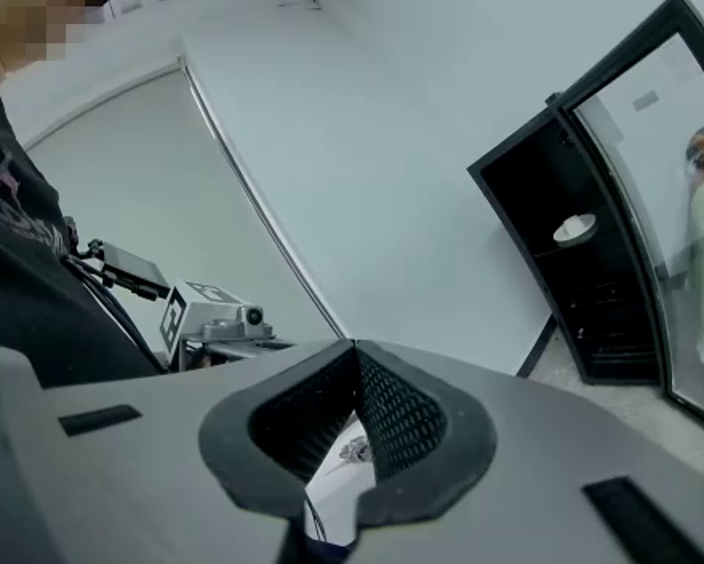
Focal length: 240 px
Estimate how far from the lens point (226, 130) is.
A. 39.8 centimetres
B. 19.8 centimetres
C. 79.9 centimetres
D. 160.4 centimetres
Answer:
C
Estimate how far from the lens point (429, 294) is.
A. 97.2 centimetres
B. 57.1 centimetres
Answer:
A
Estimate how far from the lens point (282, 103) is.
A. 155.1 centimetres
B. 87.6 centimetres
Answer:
B
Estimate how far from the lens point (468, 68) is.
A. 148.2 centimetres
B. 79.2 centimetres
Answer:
B
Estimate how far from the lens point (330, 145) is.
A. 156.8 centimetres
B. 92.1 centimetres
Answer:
B
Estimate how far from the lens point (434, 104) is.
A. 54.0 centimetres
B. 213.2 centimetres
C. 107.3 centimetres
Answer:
C
